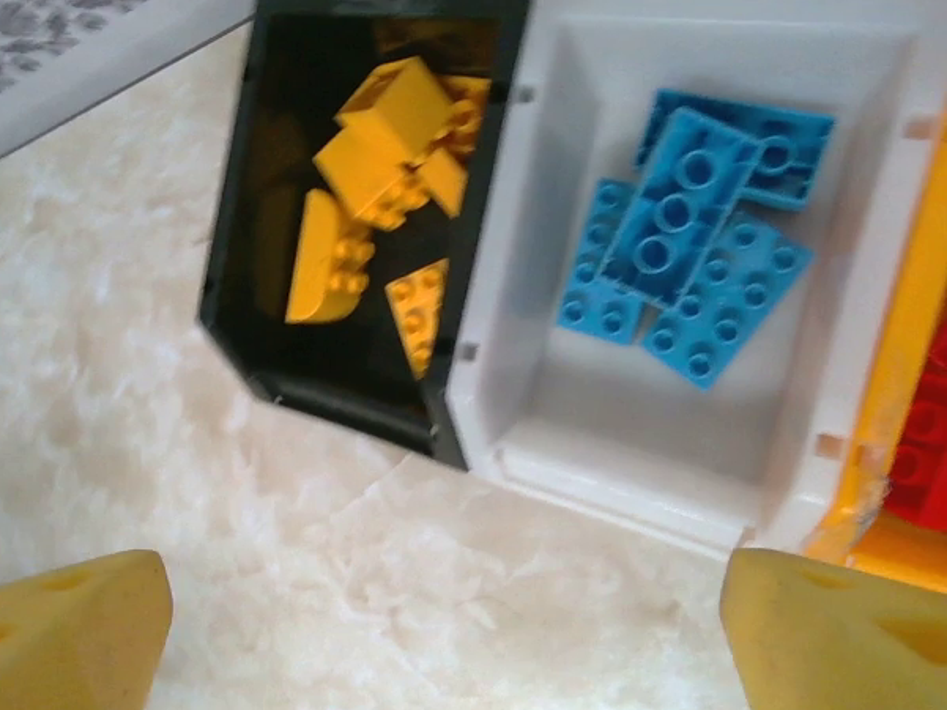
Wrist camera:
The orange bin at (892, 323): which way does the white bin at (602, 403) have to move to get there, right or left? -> right
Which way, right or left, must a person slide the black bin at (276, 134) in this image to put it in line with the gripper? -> right
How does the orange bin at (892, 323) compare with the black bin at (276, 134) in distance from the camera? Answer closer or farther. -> closer
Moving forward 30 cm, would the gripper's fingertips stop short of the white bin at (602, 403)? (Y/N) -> N
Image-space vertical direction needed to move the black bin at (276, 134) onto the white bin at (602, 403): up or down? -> down
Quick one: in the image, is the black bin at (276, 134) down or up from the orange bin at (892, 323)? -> up
